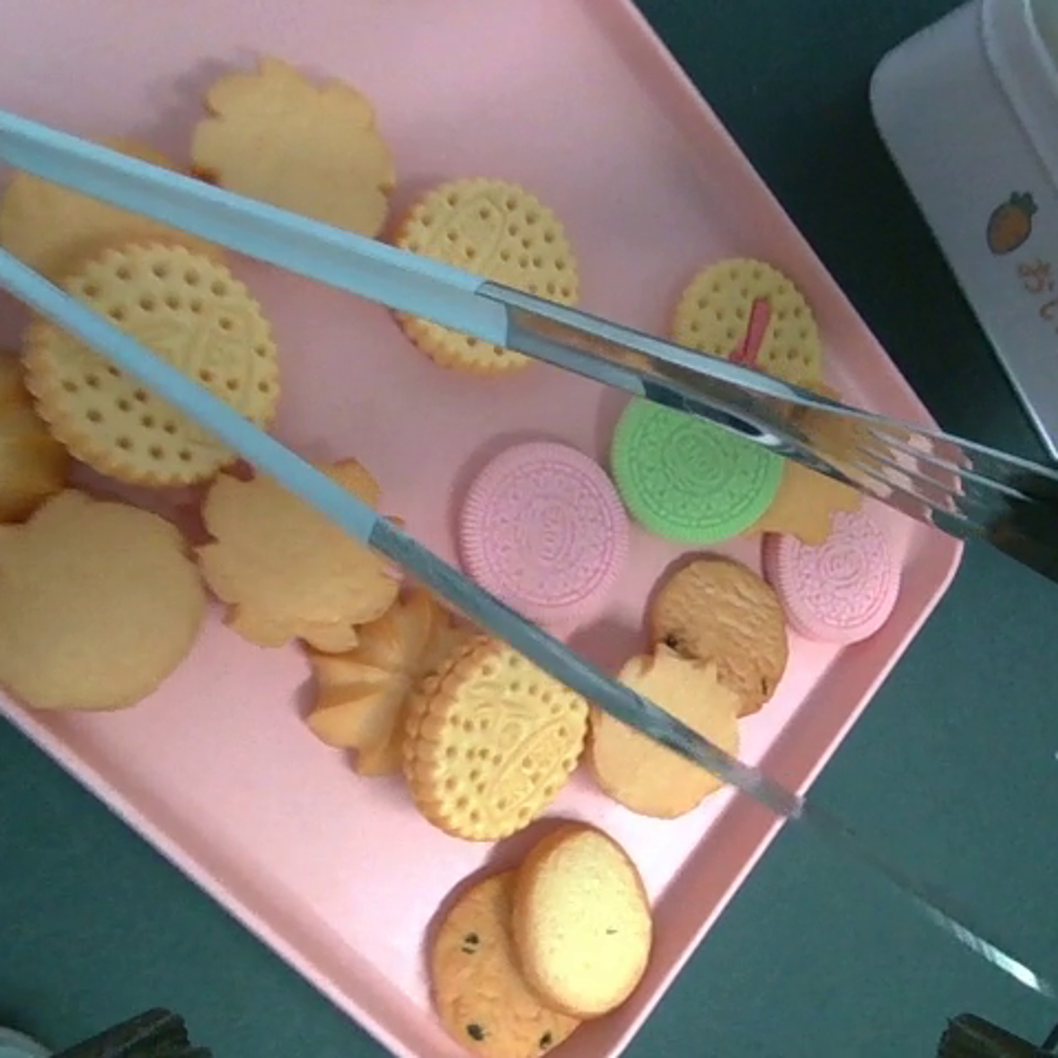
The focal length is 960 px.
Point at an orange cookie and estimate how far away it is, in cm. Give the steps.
Pixel: (305, 585)
Endpoints: (204, 517), (356, 630)
Apparent size = √((356 − 204)² + (630 − 517)²) = 189 px
Real size ≈ 3.8 cm
Distance = focal length × real size ÷ apparent size = 960 × 3.8 ÷ 189 = 19.3 cm
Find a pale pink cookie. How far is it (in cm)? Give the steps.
Pixel: (545, 538)
Endpoints: (468, 492), (620, 568)
Apparent size = √((620 − 468)² + (568 − 492)²) = 170 px
Real size ≈ 4.3 cm
Distance = focal length × real size ÷ apparent size = 960 × 4.3 ÷ 170 = 24.3 cm
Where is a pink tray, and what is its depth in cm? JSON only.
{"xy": [532, 93], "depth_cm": 24.4}
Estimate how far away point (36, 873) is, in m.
0.187
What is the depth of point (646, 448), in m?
0.239
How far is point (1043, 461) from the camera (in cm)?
32.1
